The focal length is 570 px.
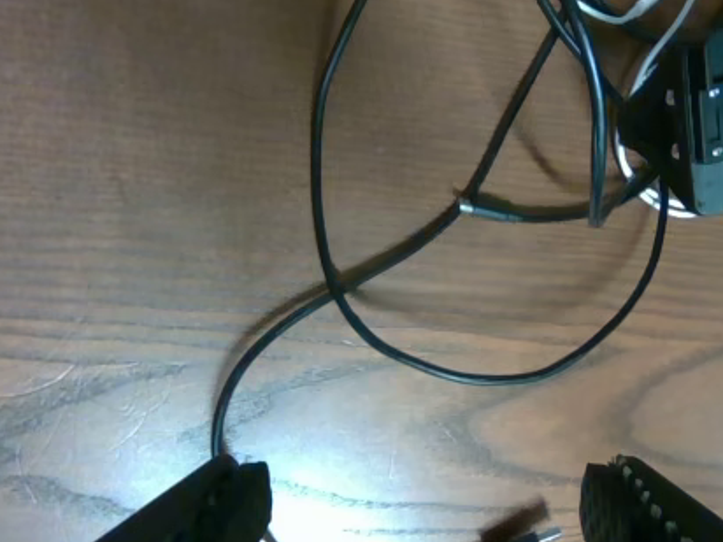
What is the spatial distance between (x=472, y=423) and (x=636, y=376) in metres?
0.100

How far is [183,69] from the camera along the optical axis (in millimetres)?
255

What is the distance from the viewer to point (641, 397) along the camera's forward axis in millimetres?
300

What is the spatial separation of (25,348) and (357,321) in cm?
13.5

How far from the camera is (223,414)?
25.7 cm

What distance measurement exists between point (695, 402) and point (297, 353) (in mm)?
229

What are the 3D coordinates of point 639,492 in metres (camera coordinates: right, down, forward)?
(0.039, 0.031, 0.075)

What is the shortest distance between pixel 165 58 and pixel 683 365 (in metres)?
0.307

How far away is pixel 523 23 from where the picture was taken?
28.5 cm

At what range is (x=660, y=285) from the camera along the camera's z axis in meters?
0.302

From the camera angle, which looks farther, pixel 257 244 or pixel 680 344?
pixel 680 344

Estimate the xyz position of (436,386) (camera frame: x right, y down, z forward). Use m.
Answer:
(0.037, 0.057, 0.277)

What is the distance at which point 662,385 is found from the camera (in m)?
0.303

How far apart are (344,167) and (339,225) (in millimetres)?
27

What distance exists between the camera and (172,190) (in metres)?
0.255

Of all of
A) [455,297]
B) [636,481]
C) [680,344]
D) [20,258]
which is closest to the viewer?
[636,481]

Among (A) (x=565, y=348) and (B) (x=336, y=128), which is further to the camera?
(A) (x=565, y=348)

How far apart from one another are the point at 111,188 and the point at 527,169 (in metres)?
0.192

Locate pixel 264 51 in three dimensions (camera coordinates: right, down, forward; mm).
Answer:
(-42, -97, 262)

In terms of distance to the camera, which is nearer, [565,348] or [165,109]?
[165,109]

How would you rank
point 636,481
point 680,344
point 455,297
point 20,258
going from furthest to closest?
point 680,344 → point 455,297 → point 20,258 → point 636,481

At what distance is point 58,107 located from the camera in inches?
9.72

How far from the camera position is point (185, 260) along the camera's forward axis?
256mm
